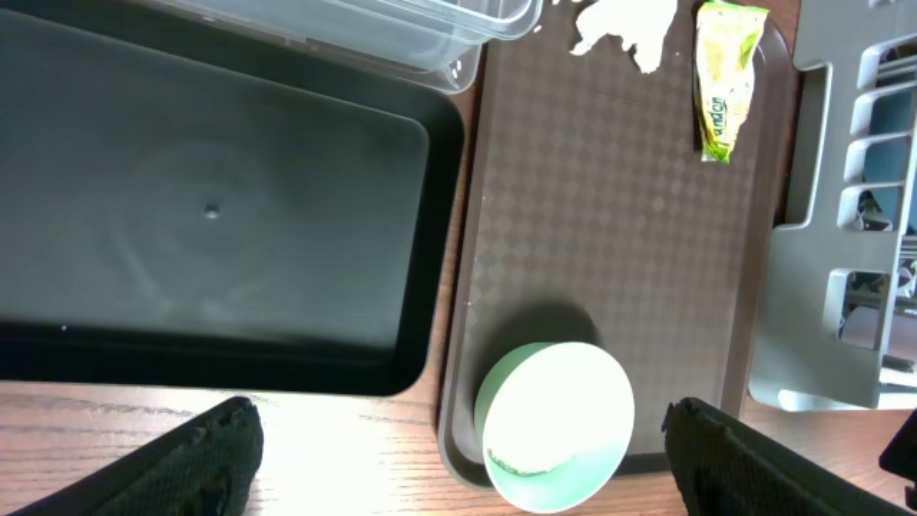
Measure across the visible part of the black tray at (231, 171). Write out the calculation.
True size ≈ 19.3 cm
Opposite edges: (218, 386), (233, 34)
Apparent size = √((233 - 218)² + (386 - 34)²) = 352 px
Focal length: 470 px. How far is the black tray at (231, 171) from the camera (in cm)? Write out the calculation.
Distance from the camera = focal length · true size / apparent size = 470 · 19.3 / 352 = 25.8 cm
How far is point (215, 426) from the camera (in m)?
0.082
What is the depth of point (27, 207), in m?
0.241
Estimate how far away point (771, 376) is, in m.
0.426
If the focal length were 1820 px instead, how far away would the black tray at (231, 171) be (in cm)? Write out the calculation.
Distance from the camera = focal length · true size / apparent size = 1820 · 19.3 / 352 = 99.8 cm
